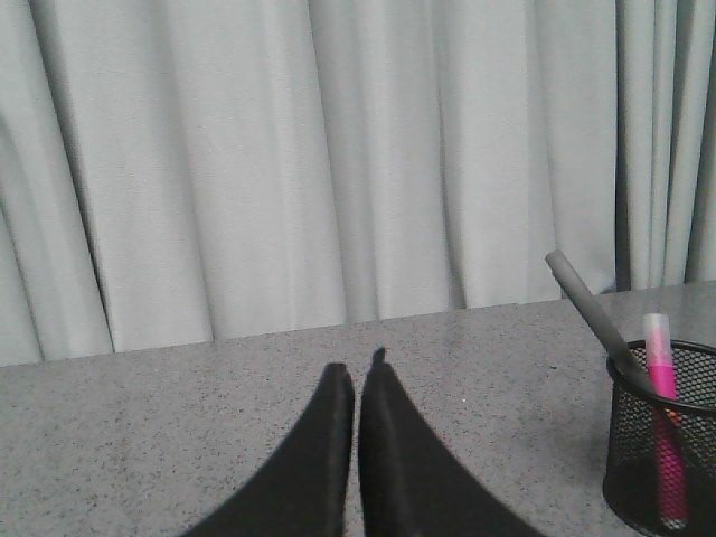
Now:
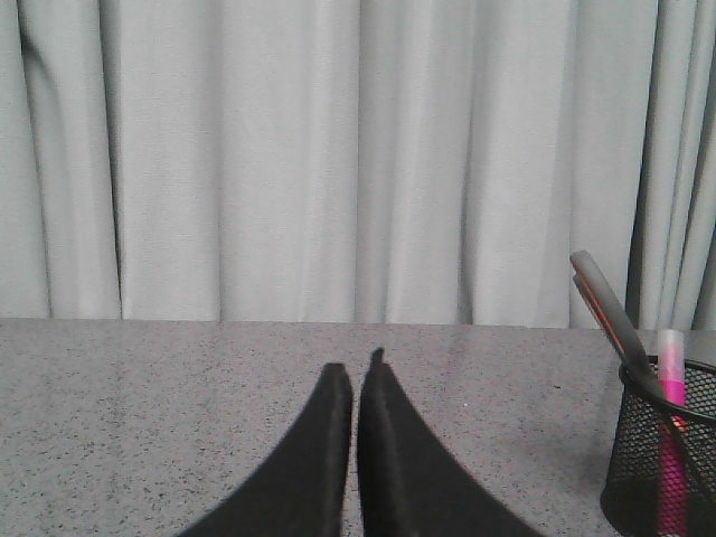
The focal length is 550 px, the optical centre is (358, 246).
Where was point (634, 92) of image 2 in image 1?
[602, 54]
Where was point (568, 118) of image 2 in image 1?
[537, 91]
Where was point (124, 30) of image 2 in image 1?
[70, 65]
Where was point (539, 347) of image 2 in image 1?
[533, 325]
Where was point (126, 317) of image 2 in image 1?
[119, 350]
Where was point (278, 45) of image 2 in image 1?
[231, 56]
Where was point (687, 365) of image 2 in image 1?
[674, 346]
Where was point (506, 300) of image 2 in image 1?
[496, 281]
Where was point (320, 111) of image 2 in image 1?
[283, 119]
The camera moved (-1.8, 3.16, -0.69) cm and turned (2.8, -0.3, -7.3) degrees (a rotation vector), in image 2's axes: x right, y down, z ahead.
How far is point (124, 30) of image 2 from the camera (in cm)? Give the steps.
Same point in image 1: (70, 65)
Lens distortion: small
Corrected for the turn = (70, 65) rotated by (-2.8, 0.3, 7.3) degrees = (101, 61)
Parallax in y = 61 − 30 = 31 px
Pixels from centre = 61 − 246 = -185 px
Depth = (focal length × move down − pixels from centre × move ahead) / parallax = (550 × 3.16 − (-185) × (-0.69)) / 31 = (1738 − 127.65) / 31 = 1610.35 / 31 = 51.9 cm
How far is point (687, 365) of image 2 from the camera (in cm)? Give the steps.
Same point in image 1: (674, 346)
Lens distortion: small
Corrected for the turn = (674, 346) rotated by (-2.8, 0.3, 7.3) degrees = (664, 415)
Parallax in y = 415 − 365 = 50 px
Pixels from centre = 415 − 246 = 169 px
Depth = (focal length × move down − pixels from centre × move ahead) / parallax = (550 × 3.16 − 169 × (-0.69)) / 50 = (1738 − (-116.61)) / 50 = 1854.61 / 50 = 37.1 cm
